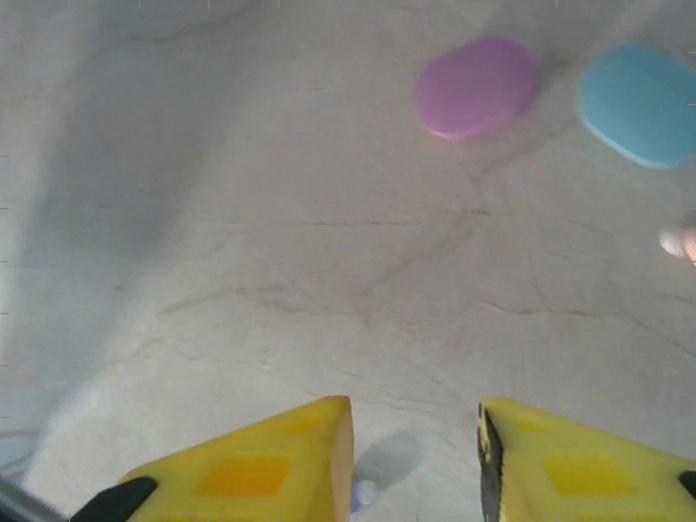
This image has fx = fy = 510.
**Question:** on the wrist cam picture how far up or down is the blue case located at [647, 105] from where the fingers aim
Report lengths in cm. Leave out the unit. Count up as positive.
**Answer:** 2.7

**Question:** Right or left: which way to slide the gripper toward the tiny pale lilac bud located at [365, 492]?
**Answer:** left

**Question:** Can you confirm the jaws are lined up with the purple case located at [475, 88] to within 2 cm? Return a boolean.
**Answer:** false

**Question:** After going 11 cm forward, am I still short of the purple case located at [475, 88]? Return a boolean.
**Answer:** true

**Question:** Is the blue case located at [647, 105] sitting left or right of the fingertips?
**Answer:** right

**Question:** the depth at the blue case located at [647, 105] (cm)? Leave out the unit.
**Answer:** 21.1

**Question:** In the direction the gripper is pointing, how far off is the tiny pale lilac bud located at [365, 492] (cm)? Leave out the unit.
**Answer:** 11.6

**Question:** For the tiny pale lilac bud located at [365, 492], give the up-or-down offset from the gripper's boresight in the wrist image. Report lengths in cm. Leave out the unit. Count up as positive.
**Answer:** -17.6

